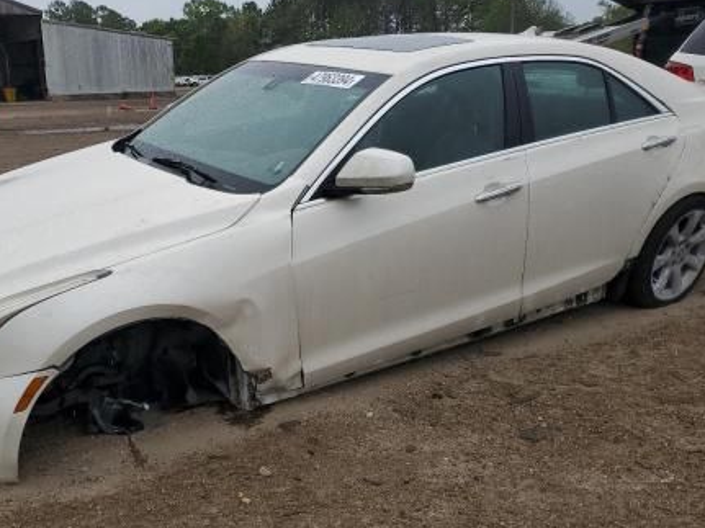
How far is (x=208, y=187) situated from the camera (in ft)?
11.0

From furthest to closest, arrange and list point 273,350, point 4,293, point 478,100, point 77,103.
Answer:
1. point 77,103
2. point 478,100
3. point 273,350
4. point 4,293

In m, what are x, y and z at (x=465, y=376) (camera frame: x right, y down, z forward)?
(0.54, 0.55, 3.91)

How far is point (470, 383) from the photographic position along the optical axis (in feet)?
12.6

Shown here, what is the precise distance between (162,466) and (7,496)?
571mm

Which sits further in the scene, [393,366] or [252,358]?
[393,366]

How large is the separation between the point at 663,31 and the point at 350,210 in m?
11.2

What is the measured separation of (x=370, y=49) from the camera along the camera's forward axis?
3965mm

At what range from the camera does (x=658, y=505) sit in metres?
2.90

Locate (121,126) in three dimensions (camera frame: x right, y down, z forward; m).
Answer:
(-5.55, -3.31, 18.92)

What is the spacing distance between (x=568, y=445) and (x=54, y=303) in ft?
6.84

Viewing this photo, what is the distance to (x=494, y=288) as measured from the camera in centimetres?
386

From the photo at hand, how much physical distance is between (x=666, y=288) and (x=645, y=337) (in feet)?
1.87

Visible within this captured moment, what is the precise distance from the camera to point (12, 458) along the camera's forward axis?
2.80 meters

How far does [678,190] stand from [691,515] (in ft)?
7.19

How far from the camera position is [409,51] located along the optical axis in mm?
3831

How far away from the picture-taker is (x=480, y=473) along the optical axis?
10.1ft

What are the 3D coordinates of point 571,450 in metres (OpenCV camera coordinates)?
(0.88, 0.75, 3.27)

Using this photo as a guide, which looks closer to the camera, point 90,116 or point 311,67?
point 311,67

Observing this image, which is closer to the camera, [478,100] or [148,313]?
[148,313]

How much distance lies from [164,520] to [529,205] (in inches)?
86.7

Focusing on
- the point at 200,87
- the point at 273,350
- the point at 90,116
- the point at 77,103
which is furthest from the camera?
the point at 77,103

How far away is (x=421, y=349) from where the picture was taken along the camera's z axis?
373cm
